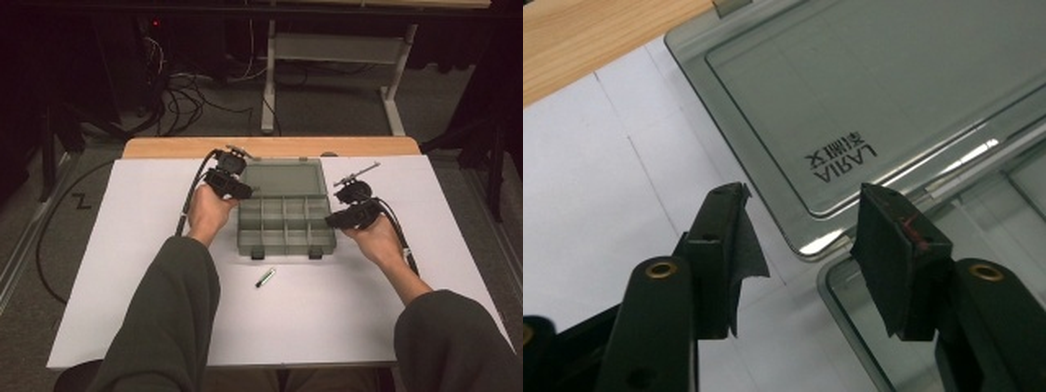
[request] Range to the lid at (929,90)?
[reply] 17.7cm
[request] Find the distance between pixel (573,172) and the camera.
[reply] 17.3cm
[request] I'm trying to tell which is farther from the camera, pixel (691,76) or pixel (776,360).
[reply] pixel (691,76)
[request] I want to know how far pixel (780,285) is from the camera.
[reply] 15.0cm
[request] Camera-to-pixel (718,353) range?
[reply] 14.3cm
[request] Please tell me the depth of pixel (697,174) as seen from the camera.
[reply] 17.0cm
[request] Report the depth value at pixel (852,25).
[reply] 19.3cm
